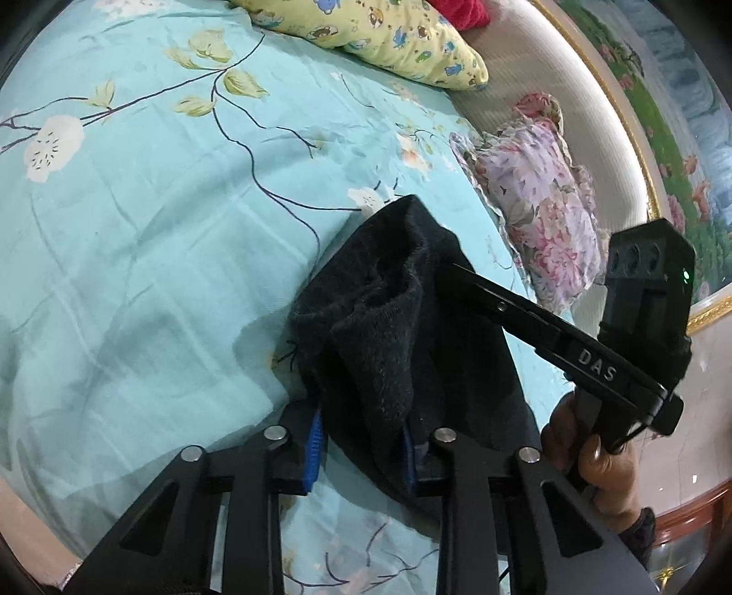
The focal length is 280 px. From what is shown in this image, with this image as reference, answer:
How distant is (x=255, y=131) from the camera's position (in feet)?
0.378

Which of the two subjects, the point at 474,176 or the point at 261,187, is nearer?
the point at 261,187

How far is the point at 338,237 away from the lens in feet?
0.452

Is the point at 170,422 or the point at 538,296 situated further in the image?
the point at 538,296

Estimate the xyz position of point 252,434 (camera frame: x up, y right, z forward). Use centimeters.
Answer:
(-4.2, -3.6, 8.4)

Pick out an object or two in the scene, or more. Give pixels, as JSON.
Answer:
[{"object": "pants", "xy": [412, 348]}]

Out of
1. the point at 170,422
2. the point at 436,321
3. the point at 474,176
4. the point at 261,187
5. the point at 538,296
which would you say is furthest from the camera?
the point at 538,296

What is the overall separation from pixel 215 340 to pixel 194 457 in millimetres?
39

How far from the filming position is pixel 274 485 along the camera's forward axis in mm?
63

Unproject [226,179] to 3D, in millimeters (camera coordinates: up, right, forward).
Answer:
(54, -56, 100)

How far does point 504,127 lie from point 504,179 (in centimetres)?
13.9

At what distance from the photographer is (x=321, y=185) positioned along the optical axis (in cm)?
14.2

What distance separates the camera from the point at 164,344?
0.071 m

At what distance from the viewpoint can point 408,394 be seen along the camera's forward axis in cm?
9.2

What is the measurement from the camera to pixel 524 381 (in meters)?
0.329

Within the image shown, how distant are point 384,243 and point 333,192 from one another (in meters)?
0.045

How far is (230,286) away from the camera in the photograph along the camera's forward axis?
0.093 meters

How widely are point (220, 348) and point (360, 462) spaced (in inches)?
2.89
